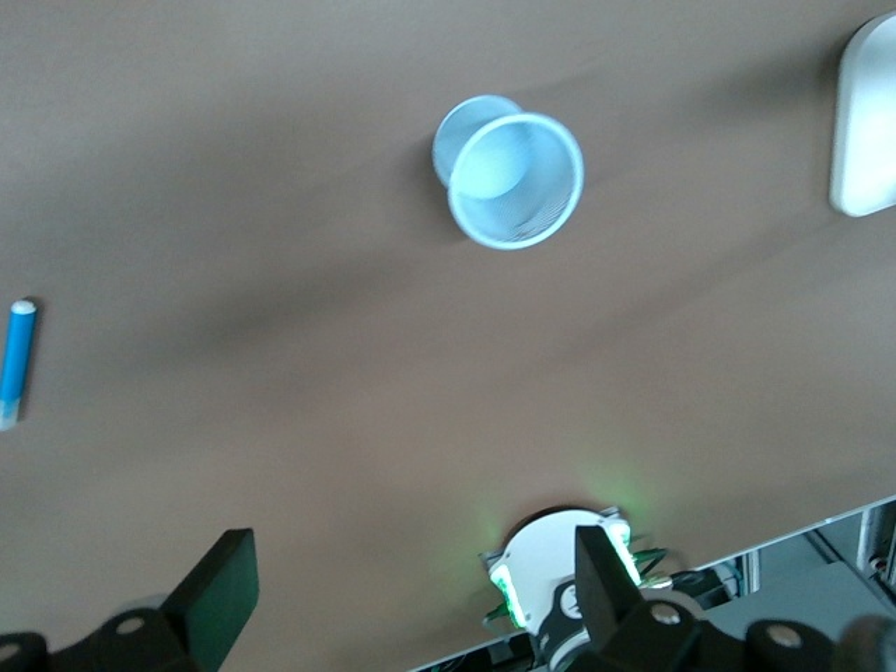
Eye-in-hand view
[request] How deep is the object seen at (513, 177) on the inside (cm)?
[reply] 9.0
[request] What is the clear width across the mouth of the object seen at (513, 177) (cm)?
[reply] 8.1
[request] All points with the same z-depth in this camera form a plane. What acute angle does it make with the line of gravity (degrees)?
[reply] 58
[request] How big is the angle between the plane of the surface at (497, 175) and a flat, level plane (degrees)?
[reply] 4
